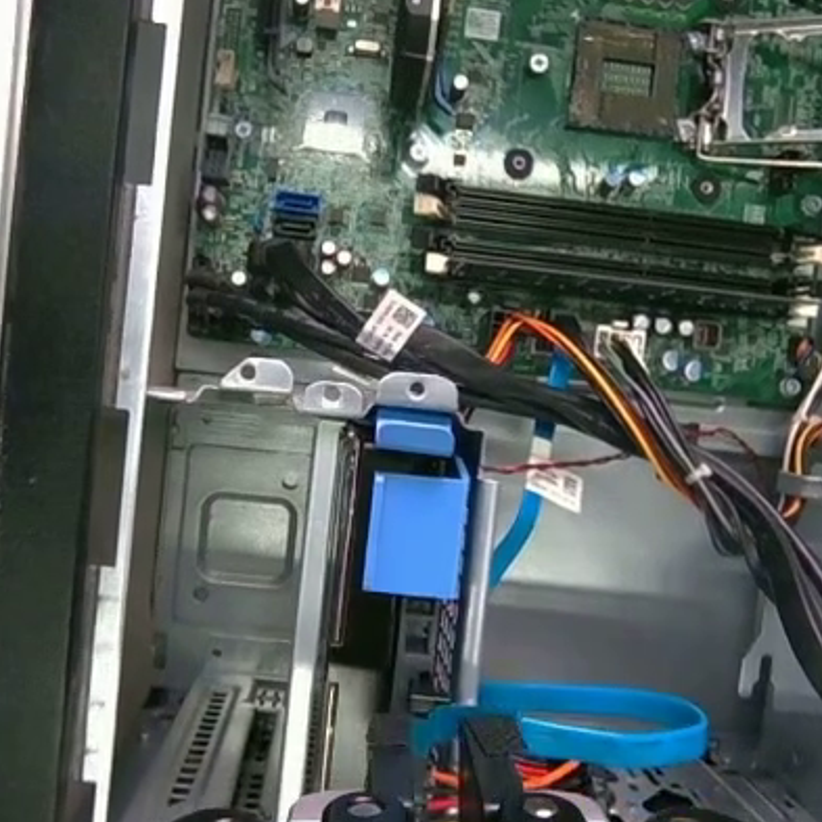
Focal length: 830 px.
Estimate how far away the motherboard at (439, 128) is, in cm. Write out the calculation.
Physical size ≈ 22.9 cm
Edge pixels: (208, 105), (816, 166)
Size in the image = √((816 - 208)² + (166 - 105)²) = 611 px
Distance = focal length × physical size / size in the image = 830 × 22.9 / 611 = 31.1 cm
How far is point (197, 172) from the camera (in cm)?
30.3
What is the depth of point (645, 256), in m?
0.318
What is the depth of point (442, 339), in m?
0.251
